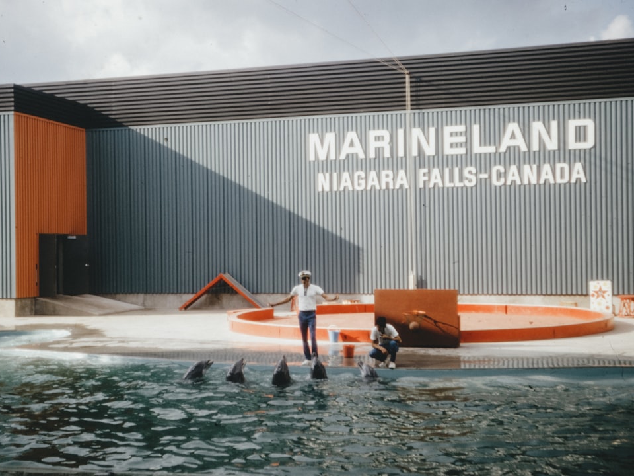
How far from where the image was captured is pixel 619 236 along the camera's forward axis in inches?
827

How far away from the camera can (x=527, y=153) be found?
2163cm

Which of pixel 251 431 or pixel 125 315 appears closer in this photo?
pixel 251 431

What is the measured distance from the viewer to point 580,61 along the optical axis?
21.4m

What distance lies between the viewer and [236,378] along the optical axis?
10111 millimetres

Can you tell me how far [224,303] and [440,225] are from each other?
789 centimetres

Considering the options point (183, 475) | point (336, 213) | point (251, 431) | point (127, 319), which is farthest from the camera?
point (336, 213)

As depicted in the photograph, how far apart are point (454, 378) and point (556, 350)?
289cm

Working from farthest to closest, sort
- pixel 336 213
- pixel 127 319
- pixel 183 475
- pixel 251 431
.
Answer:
pixel 336 213
pixel 127 319
pixel 251 431
pixel 183 475

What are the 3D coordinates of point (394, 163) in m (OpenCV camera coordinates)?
(2.62, -2.51, 22.54)

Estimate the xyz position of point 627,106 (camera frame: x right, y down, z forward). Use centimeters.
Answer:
(972, -410, 2105)

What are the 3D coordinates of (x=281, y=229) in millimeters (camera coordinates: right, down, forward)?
(-1230, -287, 23153)

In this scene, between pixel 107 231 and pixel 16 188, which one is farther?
pixel 107 231

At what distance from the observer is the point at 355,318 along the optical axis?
750 inches

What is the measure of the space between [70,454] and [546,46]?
64.4ft

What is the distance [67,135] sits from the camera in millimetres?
23400

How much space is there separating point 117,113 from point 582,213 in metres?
16.5

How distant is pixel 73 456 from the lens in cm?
673

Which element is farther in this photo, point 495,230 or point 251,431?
point 495,230

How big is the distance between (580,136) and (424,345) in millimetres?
11983

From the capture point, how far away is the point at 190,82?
78.3ft

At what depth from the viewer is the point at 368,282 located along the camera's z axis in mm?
22568

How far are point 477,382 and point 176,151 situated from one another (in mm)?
16864
